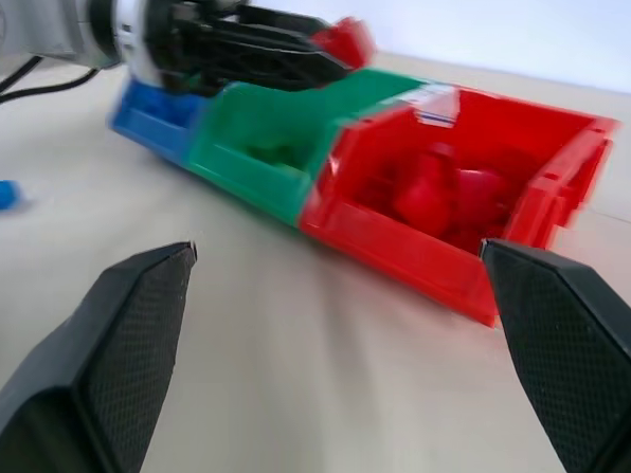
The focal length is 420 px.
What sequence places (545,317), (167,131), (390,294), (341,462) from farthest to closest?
(167,131)
(390,294)
(341,462)
(545,317)

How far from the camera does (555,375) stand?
0.072 meters

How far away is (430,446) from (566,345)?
0.119 metres

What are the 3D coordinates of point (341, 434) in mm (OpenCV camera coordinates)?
(11, 82, 174)

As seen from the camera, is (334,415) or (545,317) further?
(334,415)

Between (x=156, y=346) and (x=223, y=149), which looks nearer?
(x=156, y=346)

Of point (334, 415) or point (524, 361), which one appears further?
point (334, 415)

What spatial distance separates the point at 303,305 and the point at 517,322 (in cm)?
16.2

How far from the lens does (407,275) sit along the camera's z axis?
21.8 centimetres

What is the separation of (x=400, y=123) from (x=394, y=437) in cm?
19.1

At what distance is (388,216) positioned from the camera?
0.246 meters

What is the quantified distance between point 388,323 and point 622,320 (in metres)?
0.164

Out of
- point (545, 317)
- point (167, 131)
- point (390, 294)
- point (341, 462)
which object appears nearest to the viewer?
point (545, 317)

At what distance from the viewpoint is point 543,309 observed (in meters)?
0.075

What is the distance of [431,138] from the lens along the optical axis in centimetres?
30.4

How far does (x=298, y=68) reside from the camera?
202 millimetres

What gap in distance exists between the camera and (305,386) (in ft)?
0.639

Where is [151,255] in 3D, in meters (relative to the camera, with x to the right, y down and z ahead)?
(-0.032, 0.004, 0.082)

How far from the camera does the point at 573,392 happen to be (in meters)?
0.068

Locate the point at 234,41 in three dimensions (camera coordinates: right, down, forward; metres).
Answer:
(-0.039, -0.094, 0.200)

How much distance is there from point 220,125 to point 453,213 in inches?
7.13

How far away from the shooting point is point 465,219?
9.64 inches
